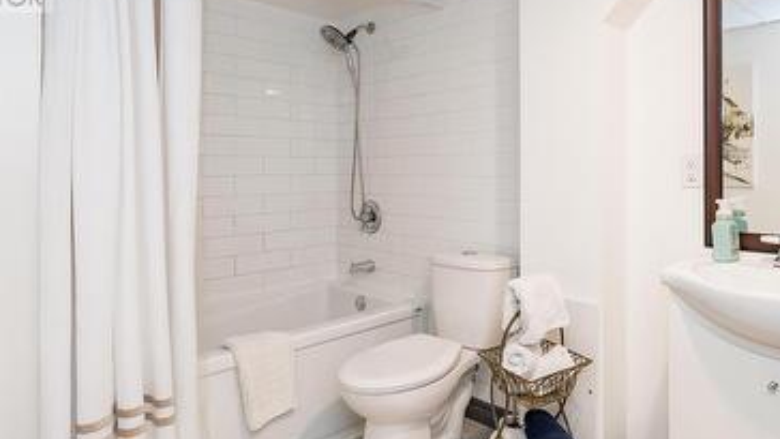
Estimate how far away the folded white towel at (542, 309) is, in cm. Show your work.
Edges: (527, 275), (538, 343)
Actual size ≈ 24.4 cm
Size in pixels = √((538 − 527)² + (343 − 275)²) = 69 px
Focal length ≈ 540 px
Depth = focal length × actual size / size in pixels = 540 × 24.4 / 69 = 191.0 cm
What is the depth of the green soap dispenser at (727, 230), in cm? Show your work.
Edges: (725, 199), (725, 262)
Actual size ≈ 20.4 cm
Size in pixels = 262 − 199 = 63 px
Depth = focal length × actual size / size in pixels = 540 × 20.4 / 63 = 174.9 cm
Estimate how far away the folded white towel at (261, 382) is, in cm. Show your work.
Edges: (260, 332), (260, 430)
Actual size ≈ 37.7 cm
Size in pixels = 430 − 332 = 98 px
Depth = focal length × actual size / size in pixels = 540 × 37.7 / 98 = 207.7 cm
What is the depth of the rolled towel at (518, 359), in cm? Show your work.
Edges: (502, 355), (535, 363)
Actual size ≈ 11.6 cm
Size in pixels = √((535 − 502)² + (363 − 355)²) = 34 px
Depth = focal length × actual size / size in pixels = 540 × 11.6 / 34 = 184.2 cm
